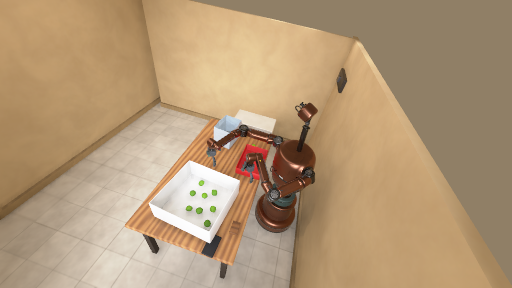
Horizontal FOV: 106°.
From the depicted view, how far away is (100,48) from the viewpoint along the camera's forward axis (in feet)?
8.765

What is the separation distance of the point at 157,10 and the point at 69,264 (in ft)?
11.066

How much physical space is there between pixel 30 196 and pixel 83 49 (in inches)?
74.59

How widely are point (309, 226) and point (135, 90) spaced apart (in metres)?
3.569

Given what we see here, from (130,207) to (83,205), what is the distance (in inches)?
20.90

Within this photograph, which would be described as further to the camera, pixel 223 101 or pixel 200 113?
pixel 200 113

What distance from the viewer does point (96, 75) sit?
2726mm

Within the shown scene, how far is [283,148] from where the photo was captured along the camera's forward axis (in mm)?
1836

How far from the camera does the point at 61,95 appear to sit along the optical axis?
2.378 metres

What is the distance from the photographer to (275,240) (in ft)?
7.919

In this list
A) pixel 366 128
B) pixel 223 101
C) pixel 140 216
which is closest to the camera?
pixel 366 128

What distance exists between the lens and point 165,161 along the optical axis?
304.7 centimetres

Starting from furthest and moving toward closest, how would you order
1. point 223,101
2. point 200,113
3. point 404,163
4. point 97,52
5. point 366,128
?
1. point 200,113
2. point 223,101
3. point 97,52
4. point 366,128
5. point 404,163

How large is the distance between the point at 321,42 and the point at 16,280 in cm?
413.5

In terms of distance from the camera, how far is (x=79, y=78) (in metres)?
2.521

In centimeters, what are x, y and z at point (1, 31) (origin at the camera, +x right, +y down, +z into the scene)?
(-229.8, -101.6, 176.6)

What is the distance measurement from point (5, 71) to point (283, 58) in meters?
3.038

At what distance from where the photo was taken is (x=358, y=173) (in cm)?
134.3

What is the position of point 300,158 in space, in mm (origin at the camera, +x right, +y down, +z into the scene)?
(400, 130, 1758)

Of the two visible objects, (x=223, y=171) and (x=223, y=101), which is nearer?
(x=223, y=171)

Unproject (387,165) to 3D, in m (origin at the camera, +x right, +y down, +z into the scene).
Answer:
(0.701, 0.115, 1.043)

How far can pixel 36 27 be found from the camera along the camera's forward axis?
1.984 metres

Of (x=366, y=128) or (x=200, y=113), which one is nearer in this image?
(x=366, y=128)
